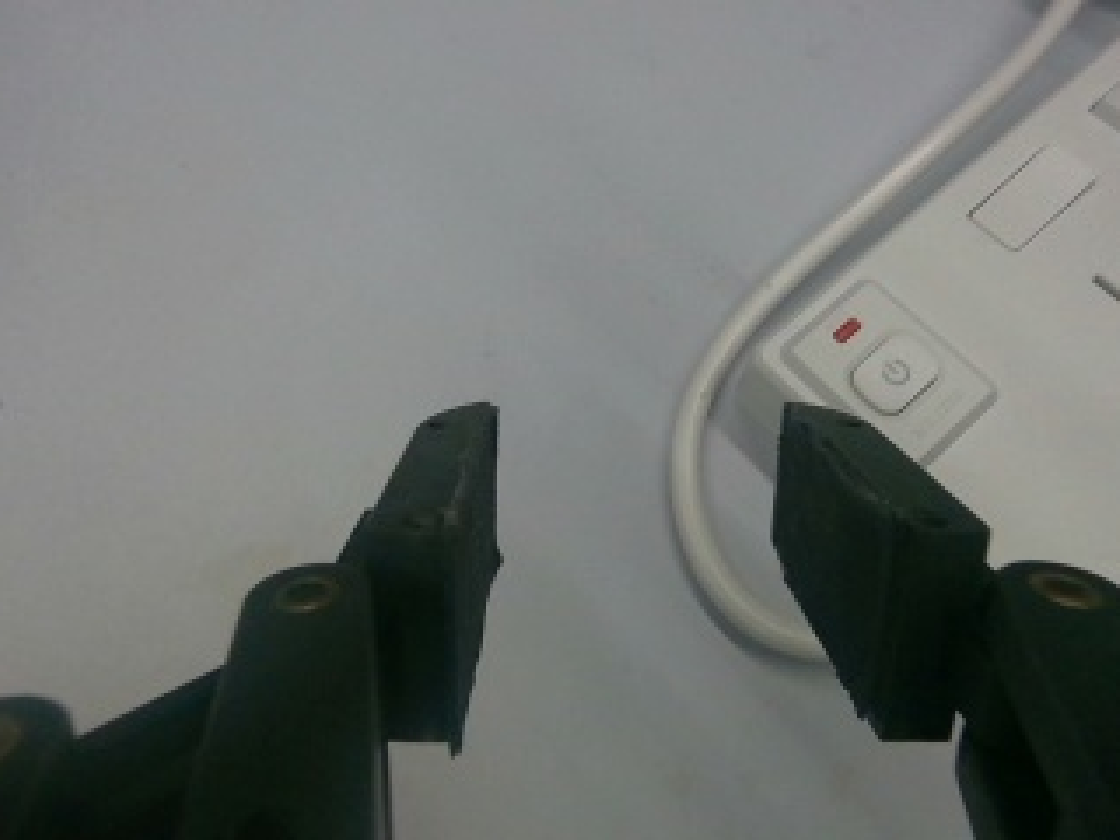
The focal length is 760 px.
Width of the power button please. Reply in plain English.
Measured across, the power button comes to 1.2cm.

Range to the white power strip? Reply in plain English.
The z-distance from the camera to the white power strip is 16.5cm.

